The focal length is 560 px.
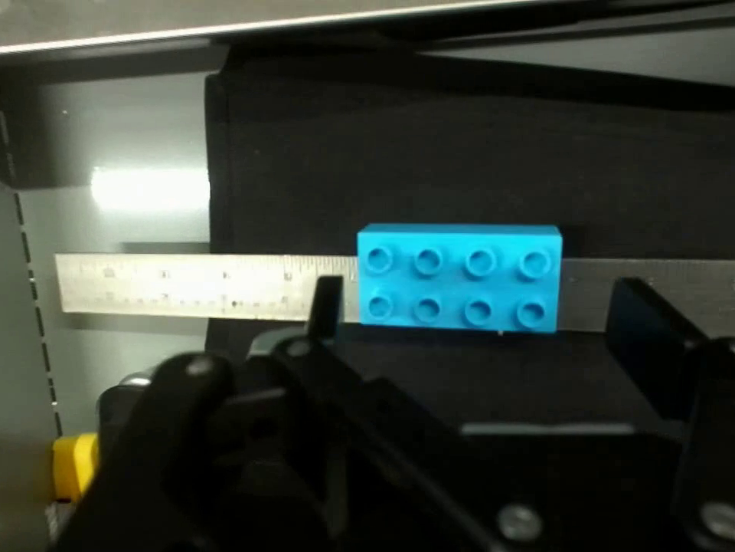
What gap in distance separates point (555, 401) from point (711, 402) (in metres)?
0.135

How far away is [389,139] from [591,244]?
87 millimetres

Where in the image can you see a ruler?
[690,298]

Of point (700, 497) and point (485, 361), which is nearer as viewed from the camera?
point (700, 497)

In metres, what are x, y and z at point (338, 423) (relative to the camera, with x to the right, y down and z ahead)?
(-0.005, 0.024, 0.093)

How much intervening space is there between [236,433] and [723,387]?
3.56 inches

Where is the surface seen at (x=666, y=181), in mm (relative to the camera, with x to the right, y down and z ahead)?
(110, -35, 204)

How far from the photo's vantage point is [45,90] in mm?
248

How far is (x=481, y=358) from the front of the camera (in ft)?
0.742

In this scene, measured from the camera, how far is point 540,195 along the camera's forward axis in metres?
0.212

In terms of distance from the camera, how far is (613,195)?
0.208 meters

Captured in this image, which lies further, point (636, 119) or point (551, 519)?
point (636, 119)

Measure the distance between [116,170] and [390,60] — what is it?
0.424 feet

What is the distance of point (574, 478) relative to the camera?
84mm

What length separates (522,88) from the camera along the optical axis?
0.687 ft

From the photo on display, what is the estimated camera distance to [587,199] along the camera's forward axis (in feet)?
0.689

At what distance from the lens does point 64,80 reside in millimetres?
245
